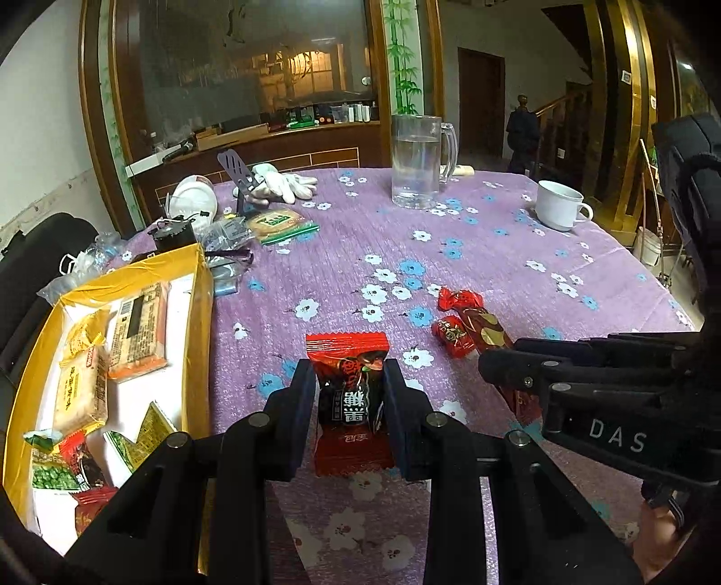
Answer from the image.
Depth comparison of pixel column 464, row 379 and pixel column 284, row 438: the farther is pixel column 464, row 379.
Looking at pixel column 148, row 442 and pixel column 130, row 217, what sits nearer the lens is pixel column 148, row 442.
In this image, the depth of pixel column 232, row 126 is roughly 108 cm.
